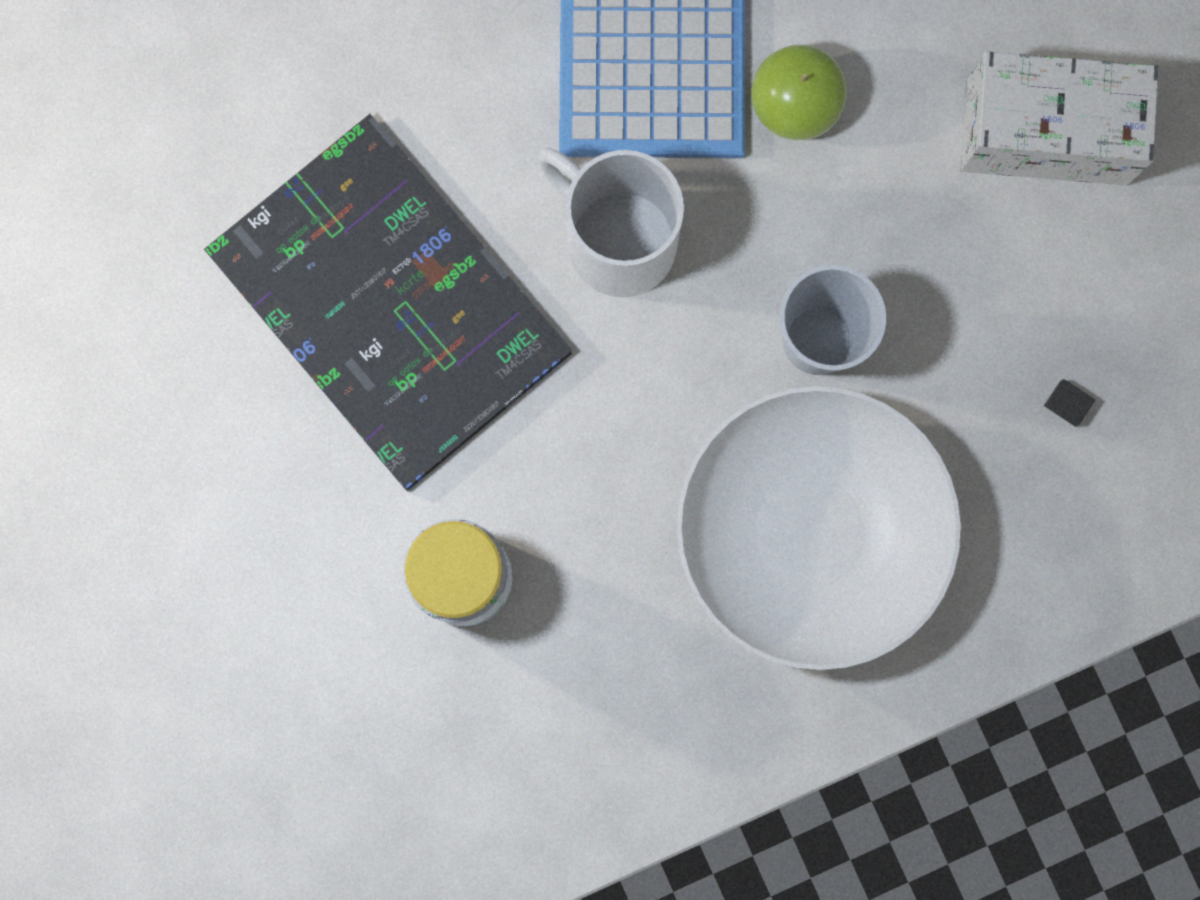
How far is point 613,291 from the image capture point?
141.2 cm

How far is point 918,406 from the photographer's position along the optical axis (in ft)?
4.670

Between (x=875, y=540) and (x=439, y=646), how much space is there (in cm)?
30.9

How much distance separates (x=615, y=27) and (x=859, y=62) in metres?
0.175

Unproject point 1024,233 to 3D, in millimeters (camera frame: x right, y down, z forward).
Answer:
(298, -152, 1437)

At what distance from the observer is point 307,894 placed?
1386mm

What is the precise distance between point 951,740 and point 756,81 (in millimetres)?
1134

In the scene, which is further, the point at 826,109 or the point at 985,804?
the point at 985,804

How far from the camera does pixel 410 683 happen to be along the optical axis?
1.401 metres

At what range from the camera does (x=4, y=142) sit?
1.442 m

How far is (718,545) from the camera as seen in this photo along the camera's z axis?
1399 mm

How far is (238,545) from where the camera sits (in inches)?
55.57

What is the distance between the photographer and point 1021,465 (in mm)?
1419

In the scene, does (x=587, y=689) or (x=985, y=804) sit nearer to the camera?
(x=587, y=689)

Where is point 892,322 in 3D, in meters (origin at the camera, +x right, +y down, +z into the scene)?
(0.205, -0.089, 1.430)

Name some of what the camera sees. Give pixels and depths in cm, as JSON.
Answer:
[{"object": "bowl", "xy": [818, 528], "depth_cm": 141.0}, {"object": "cup", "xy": [831, 319], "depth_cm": 142.6}]

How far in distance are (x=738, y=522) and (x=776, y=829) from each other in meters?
0.993
